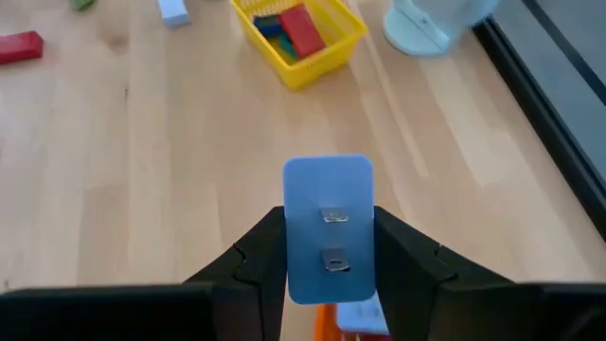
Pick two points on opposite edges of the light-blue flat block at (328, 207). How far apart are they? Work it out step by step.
Physical size ≈ 4.6 cm
Edge pixels: (326, 156), (333, 302)
Size in the image = √((333 − 326)² + (302 − 156)²) = 146 px
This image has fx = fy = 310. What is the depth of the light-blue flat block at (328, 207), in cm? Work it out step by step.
Depth = focal length × physical size / size in the image = 310 × 4.6 / 146 = 9.8 cm
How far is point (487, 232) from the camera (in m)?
0.313
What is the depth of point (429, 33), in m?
0.411
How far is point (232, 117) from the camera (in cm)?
37.1
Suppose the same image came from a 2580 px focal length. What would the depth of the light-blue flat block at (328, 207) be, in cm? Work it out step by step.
Depth = focal length × physical size / size in the image = 2580 × 4.6 / 146 = 81.3 cm
